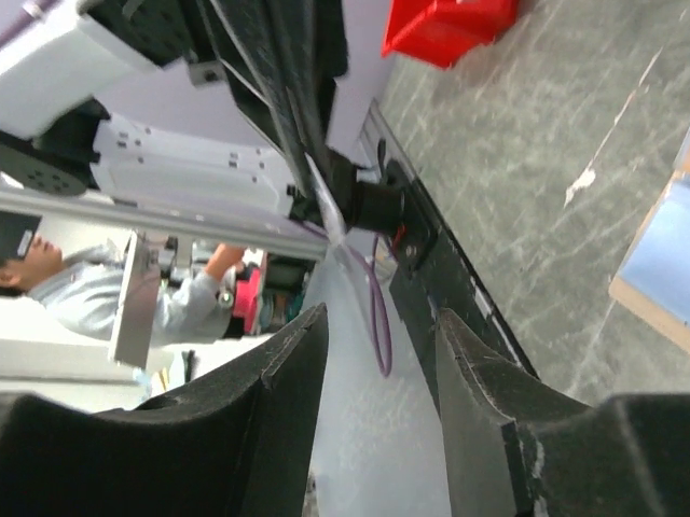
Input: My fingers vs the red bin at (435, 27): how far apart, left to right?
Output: Probably 4.2 cm to the right.
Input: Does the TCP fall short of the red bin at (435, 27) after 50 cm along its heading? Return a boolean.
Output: False
